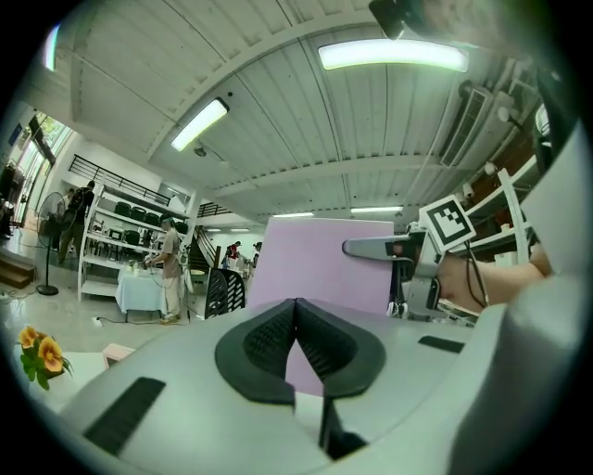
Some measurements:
Query: what depth is the spot at (314, 172) at
(in cm) Roughly is fine. Number only.
Result: 237
Query: What distance is the spot at (397, 242) from the camera at, in cm? Roughly is fine. Number only.
Result: 17
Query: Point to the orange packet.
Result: No orange packet visible.
Query: How far is the folder at (315, 261) from where the picture was taken, in cm? Roughly is fine. Number only.
Result: 23
